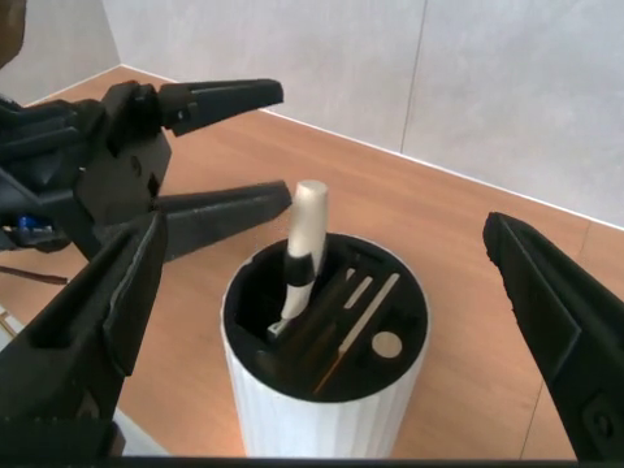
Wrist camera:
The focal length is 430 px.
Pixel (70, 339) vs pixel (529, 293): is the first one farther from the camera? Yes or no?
no
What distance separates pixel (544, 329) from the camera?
10.2 centimeters
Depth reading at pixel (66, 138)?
21.0 centimeters
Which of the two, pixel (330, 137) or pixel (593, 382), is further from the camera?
pixel (330, 137)
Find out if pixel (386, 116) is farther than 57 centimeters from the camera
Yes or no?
yes
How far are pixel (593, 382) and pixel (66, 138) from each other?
23.2 centimeters
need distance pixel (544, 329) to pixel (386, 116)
66.9 centimeters
